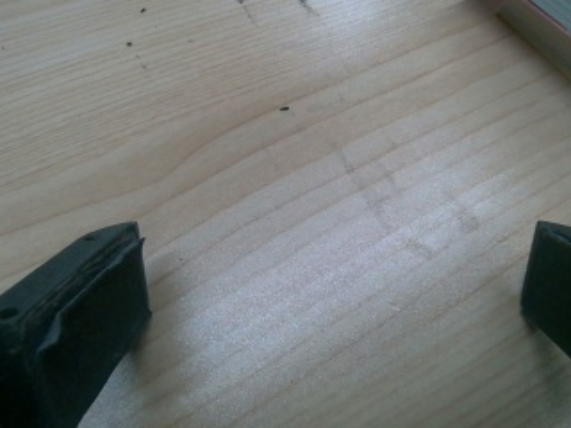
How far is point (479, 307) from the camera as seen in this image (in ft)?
0.316

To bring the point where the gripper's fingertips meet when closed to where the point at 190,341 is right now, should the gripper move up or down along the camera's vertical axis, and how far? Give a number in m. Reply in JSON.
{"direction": "down", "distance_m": 0.024}

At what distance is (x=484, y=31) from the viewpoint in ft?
0.451

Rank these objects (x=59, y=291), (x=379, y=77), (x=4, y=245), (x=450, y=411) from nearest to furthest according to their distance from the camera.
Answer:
(x=59, y=291) < (x=450, y=411) < (x=4, y=245) < (x=379, y=77)

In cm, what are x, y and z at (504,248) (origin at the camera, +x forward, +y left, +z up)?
(10.3, -5.9, -0.9)

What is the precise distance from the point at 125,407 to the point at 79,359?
3.3 centimetres

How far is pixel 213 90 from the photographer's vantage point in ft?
0.422

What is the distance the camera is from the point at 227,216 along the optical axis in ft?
0.358

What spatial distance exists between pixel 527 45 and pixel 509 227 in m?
0.073

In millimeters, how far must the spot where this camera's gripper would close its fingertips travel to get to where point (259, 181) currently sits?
26

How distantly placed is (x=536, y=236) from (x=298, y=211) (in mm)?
57

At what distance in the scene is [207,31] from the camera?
0.140 m

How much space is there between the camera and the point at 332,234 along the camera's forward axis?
0.106 meters

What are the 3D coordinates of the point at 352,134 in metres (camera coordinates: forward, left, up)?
(0.120, -0.021, 0.025)

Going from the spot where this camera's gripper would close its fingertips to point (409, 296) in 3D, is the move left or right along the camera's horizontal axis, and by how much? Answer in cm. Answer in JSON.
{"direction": "right", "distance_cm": 2.0}

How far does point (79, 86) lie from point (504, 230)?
0.460ft

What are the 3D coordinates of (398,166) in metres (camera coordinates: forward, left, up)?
(0.114, -0.034, 0.014)

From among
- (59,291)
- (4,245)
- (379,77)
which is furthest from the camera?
(379,77)

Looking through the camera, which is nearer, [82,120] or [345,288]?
[345,288]

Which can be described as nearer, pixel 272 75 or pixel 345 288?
pixel 345 288

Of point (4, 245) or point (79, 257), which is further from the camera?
point (4, 245)

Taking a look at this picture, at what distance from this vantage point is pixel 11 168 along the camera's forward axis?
118 millimetres

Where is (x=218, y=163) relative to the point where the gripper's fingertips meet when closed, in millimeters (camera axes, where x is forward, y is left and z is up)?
(3, 32, 23)

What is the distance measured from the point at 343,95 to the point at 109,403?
10.9 cm

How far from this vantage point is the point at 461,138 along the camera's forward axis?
0.387ft

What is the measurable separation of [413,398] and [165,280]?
67mm

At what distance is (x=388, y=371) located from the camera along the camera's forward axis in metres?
0.091
